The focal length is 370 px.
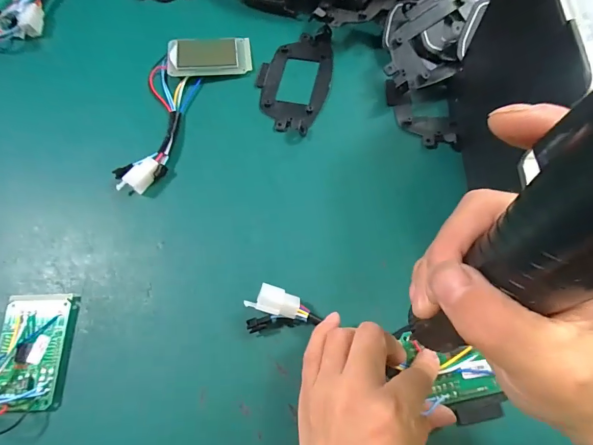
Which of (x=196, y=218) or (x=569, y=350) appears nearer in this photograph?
(x=569, y=350)

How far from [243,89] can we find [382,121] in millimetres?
137

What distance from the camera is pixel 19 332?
0.272 meters

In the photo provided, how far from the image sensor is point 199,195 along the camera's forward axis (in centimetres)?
32.1

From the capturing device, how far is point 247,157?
33.4cm

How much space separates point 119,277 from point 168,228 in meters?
0.054

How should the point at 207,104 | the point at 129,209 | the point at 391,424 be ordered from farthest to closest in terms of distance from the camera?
the point at 207,104 → the point at 129,209 → the point at 391,424

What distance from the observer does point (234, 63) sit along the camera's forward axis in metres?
0.366

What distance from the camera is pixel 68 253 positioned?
30.4cm

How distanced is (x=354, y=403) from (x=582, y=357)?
0.370 feet

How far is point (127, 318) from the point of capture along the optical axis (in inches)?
11.00

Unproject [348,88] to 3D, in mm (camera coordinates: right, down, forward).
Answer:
(49, -127, 349)

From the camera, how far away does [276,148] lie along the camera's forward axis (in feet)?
1.096

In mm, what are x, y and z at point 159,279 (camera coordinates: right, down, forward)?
(-109, 46, 294)

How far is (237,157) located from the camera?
0.335 meters

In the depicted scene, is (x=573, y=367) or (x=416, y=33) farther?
(x=416, y=33)

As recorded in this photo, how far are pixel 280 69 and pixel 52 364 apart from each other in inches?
12.49

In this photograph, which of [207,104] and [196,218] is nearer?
[196,218]

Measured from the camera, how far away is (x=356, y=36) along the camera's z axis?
37.4 centimetres

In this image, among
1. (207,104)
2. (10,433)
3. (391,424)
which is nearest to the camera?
(391,424)

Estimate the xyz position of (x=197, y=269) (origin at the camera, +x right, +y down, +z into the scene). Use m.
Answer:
(-0.081, 0.038, 0.299)

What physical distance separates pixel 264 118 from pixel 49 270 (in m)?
0.223

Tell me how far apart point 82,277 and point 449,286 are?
281 mm
